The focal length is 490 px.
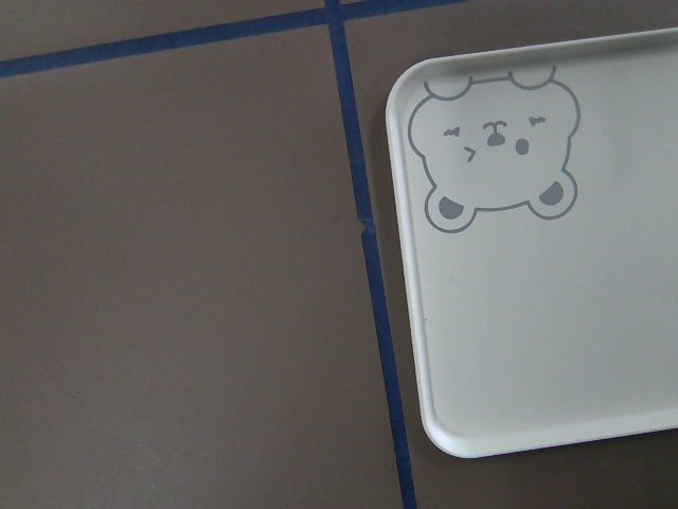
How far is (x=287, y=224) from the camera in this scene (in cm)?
32.7

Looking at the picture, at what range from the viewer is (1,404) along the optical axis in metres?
0.338

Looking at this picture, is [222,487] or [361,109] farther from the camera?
[222,487]

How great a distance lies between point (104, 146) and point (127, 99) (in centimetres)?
3.4

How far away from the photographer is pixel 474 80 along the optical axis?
1.038 feet

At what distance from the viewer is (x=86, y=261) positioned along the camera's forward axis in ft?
1.074

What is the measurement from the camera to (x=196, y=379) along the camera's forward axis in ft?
1.114

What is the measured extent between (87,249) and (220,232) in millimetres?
89

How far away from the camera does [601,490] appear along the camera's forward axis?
357 mm

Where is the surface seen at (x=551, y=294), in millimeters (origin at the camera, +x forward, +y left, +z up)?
(336, -144, -25)

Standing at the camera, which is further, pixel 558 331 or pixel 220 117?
pixel 558 331

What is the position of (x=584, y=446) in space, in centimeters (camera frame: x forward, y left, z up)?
(35.2, -17.5, -13.6)

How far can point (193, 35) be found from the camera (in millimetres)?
311

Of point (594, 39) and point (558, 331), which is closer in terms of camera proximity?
point (594, 39)

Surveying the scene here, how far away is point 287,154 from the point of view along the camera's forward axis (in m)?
0.322

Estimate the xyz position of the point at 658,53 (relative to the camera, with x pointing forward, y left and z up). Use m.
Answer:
(0.316, -0.206, 0.132)

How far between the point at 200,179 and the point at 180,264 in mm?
58

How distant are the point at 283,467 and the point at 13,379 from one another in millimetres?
196

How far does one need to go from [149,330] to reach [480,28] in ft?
0.964

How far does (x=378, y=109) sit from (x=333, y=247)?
0.094m

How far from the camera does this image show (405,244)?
32.6 cm
